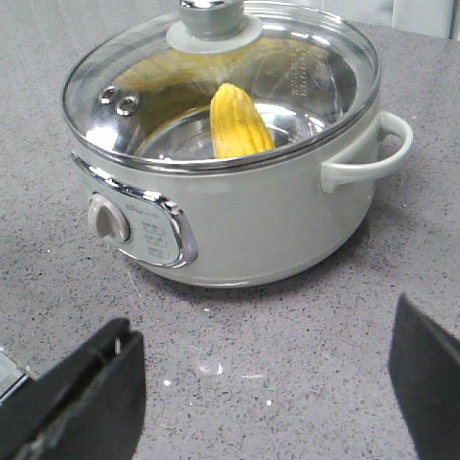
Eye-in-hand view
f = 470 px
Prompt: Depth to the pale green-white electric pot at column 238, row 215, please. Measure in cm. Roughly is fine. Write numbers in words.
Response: Thirty centimetres.

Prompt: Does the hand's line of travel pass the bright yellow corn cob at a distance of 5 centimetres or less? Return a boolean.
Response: True

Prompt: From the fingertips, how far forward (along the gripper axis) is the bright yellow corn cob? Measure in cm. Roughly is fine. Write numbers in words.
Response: Twenty-nine centimetres.

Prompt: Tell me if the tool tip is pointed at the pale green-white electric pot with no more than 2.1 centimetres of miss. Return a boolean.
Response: False

